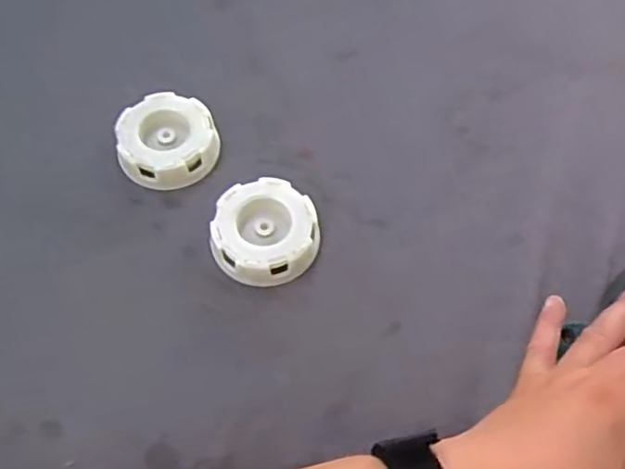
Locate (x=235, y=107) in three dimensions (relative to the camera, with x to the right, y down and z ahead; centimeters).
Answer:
(-5.5, -9.1, 46.4)

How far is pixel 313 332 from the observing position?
14.98 inches

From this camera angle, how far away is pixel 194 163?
422 mm

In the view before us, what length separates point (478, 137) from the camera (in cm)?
44.0

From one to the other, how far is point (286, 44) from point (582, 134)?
0.735 feet

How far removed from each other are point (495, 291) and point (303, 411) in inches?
5.38

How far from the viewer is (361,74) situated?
478 mm

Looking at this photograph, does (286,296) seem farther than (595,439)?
Yes

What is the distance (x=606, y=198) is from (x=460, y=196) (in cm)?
9.8

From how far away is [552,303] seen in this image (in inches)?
14.10

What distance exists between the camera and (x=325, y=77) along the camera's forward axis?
476 millimetres

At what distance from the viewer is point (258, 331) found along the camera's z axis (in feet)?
1.255

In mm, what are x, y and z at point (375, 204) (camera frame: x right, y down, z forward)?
(40, -19, 417)

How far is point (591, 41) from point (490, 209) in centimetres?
19.3

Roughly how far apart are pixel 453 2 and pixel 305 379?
0.327m

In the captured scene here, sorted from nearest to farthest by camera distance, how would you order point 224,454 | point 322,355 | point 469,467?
point 469,467 → point 224,454 → point 322,355

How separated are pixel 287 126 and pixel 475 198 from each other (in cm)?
13.7

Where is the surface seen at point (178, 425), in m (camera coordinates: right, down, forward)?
(-0.072, 0.104, 0.352)

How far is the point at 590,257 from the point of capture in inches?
15.66

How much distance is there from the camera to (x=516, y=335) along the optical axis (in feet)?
1.241

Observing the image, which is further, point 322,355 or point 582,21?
point 582,21

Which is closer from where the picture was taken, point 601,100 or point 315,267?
point 315,267

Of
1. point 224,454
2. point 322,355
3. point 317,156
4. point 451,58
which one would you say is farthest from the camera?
point 451,58
